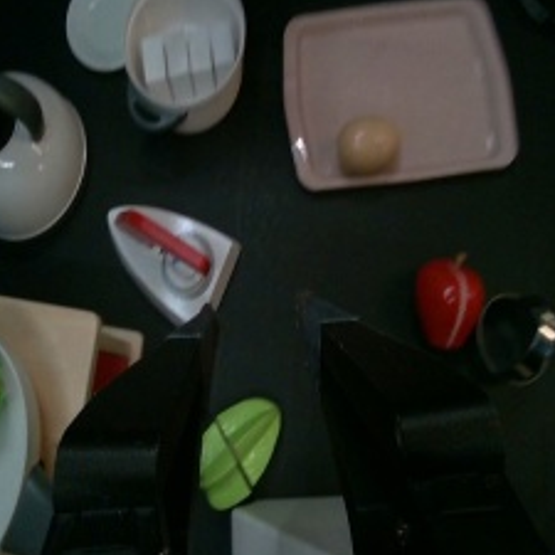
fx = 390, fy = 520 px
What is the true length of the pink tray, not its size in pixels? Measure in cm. 23.9 cm
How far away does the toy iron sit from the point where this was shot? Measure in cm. 32.4 cm
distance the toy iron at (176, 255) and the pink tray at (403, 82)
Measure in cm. 27.5 cm
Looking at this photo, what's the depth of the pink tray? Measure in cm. 40.6 cm
